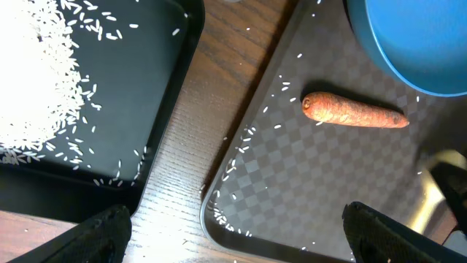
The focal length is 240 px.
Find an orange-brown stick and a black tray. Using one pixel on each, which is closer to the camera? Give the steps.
Orange-brown stick: pixel (326, 107), depth ~ 20.3 cm
Black tray: pixel (311, 167), depth ~ 24.9 cm
Depths: 20.3 < 24.9
Closer: orange-brown stick
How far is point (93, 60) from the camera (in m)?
0.179
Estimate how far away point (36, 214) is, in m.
0.163
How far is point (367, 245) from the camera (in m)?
0.076
